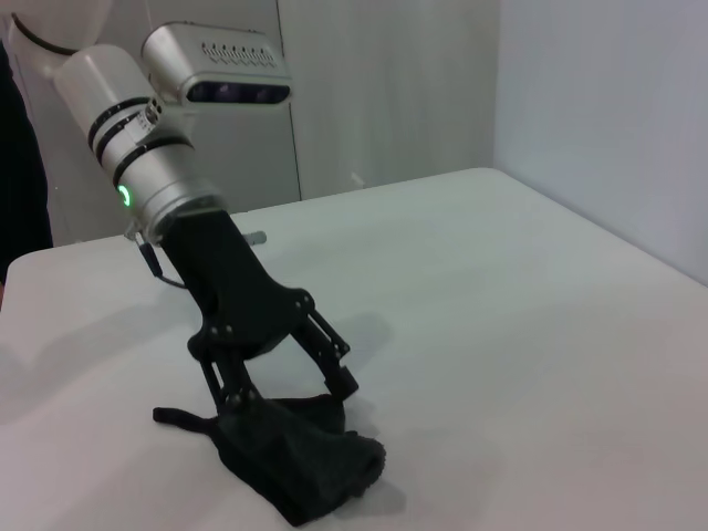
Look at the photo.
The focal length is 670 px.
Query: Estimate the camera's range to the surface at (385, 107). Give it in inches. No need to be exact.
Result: About 58 in
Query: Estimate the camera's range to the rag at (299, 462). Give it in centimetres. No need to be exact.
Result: About 39 cm
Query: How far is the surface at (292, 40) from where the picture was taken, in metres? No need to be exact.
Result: About 1.98 m
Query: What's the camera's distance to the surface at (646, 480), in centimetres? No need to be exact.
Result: About 41 cm
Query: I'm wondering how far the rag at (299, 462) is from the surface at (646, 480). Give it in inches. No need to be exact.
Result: About 8 in
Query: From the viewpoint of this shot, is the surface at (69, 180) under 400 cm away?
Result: Yep
